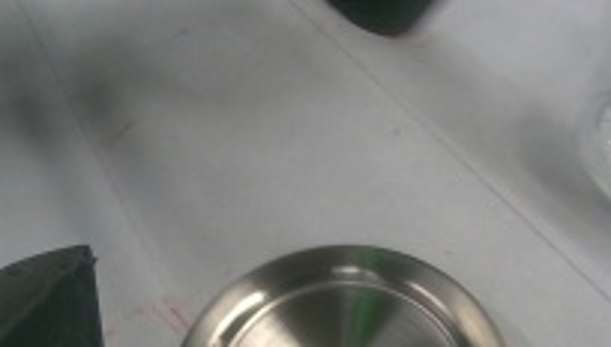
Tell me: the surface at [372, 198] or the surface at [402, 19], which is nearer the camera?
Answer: The surface at [402, 19], I think.
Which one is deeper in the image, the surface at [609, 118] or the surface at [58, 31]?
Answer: The surface at [58, 31], I'd say.
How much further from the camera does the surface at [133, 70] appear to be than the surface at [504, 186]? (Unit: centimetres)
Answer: The surface at [133, 70] sits 6.3 cm further back.
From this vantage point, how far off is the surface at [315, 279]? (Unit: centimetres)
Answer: Somewhere near 14.7 cm.
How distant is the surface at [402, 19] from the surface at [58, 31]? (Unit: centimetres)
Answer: Somewhere around 19.4 cm.
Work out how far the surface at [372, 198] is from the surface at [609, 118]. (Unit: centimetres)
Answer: Estimated: 7.8 cm.
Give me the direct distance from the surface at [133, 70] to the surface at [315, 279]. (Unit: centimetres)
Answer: roughly 13.3 cm
